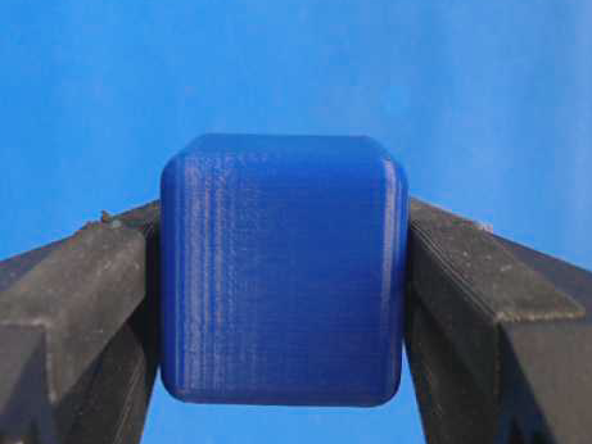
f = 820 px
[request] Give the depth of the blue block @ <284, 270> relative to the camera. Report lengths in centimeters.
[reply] 12.7 cm
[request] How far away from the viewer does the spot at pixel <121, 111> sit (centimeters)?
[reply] 35.1 cm
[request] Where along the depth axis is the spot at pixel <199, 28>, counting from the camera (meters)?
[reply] 0.346 m
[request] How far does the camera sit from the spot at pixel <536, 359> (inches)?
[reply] 3.5 in
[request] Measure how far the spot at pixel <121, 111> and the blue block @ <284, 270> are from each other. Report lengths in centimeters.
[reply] 24.2 cm
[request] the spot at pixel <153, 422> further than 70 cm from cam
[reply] No
